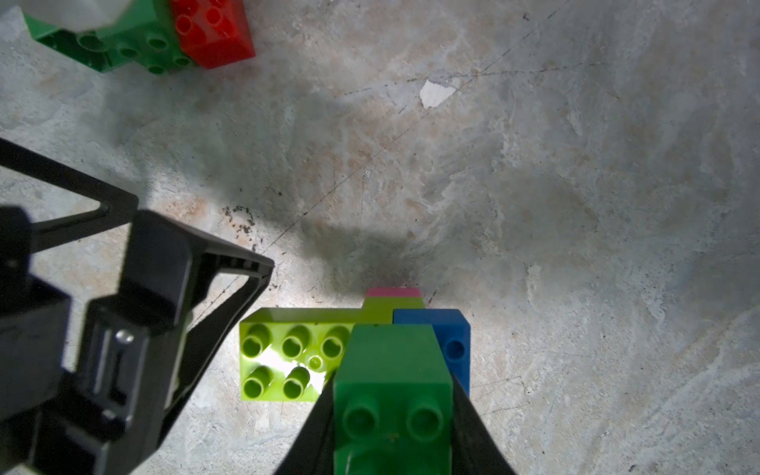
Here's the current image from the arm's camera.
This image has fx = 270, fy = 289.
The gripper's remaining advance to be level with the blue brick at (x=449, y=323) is 2.3 cm.
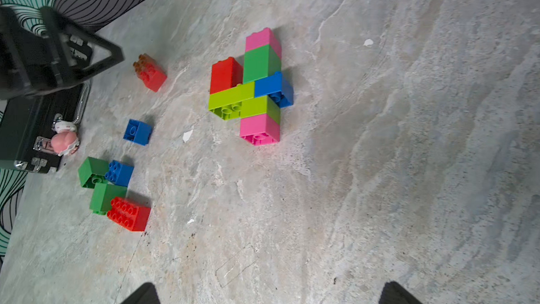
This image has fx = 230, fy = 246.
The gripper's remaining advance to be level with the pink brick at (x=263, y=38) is 23.4 cm.
